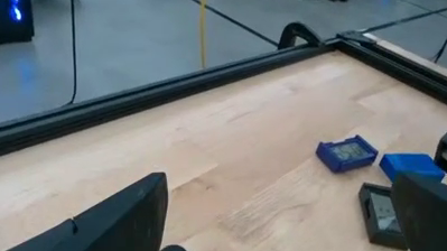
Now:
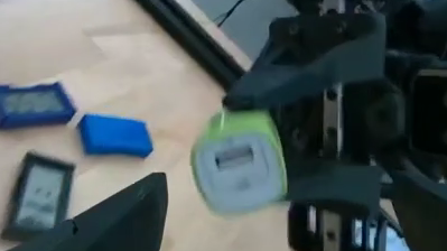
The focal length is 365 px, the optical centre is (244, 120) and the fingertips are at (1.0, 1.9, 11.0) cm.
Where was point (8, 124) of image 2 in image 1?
[343, 167]
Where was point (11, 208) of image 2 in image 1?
[370, 222]
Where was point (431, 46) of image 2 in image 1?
out of view
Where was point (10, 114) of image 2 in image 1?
[342, 160]
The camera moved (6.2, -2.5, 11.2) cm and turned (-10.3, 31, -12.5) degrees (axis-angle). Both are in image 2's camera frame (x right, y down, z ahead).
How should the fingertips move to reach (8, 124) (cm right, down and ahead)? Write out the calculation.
Same point in image 1: (343, 167)
Lens distortion: small
Corrected for the turn = (343, 167) rotated by (10.3, -31, 12.5) degrees = (136, 98)
Parallax in x = 136 - 8 = 128 px
Pixels from centre = 136 - 244 = -108 px
Depth = (focal length × move right - pixels from centre × move ahead) / parallax = (365 × 6.2 - (-108) × 11.2) / 128 = (2263 - (-1209.6)) / 128 = 3472.6 / 128 = 27.1 cm
Right of the camera ≈ -17.8 cm
Down from the camera ≈ 0.3 cm
From the fingertips = (right, down, depth) - fingertips = (-17.8, 0.3, 27.1) - (1.0, 1.9, 11.0) = (-18.8, -1.6, 16.1) cm
Would closing now pinch that exact spot? no
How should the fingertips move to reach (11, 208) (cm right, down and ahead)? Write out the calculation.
Same point in image 1: (370, 222)
Lens distortion: small
Corrected for the turn = (370, 222) rotated by (10.3, -31, 12.5) degrees = (150, 154)
Parallax in x = 150 - 11 = 139 px
Pixels from centre = 150 - 244 = -94 px
Depth = (focal length × move right - pixels from centre × move ahead) / parallax = (365 × 6.2 - (-94) × 11.2) / 139 = (2263 - (-1052.8)) / 139 = 3315.8 / 139 = 23.9 cm
Right of the camera ≈ -15.5 cm
Down from the camera ≈ 5.8 cm
From the fingertips = (right, down, depth) - fingertips = (-15.5, 5.8, 23.9) - (1.0, 1.9, 11.0) = (-16.5, 3.9, 12.9) cm
Would closing now pinch that exact spot? no
